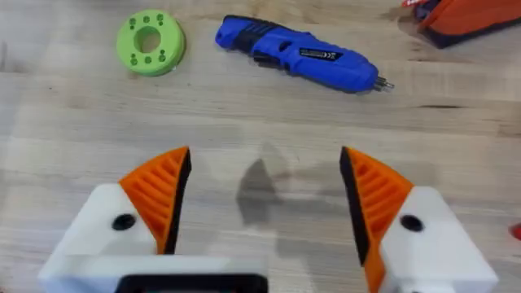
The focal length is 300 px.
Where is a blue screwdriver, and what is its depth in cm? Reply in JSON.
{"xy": [301, 59], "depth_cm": 35.5}
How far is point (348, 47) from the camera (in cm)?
39.2
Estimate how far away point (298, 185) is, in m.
0.378
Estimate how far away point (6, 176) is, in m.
0.409
